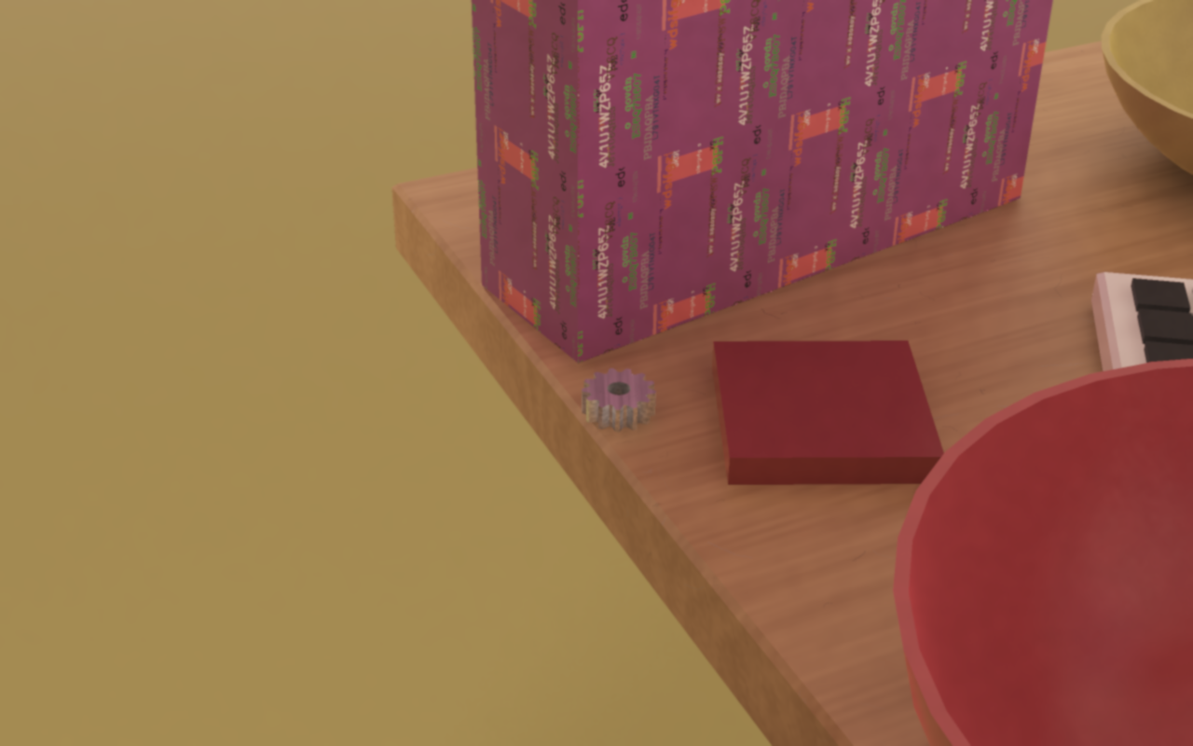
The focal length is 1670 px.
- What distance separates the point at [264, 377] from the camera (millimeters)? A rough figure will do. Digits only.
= 1811
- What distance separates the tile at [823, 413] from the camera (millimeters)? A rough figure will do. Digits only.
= 483
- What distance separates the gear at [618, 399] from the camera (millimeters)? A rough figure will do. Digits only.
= 491
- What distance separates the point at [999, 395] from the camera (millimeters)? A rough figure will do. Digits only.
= 508
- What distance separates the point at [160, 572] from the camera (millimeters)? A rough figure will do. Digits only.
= 1543
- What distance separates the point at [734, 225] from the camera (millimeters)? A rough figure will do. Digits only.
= 532
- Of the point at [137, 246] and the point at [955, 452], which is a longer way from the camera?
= point at [137, 246]
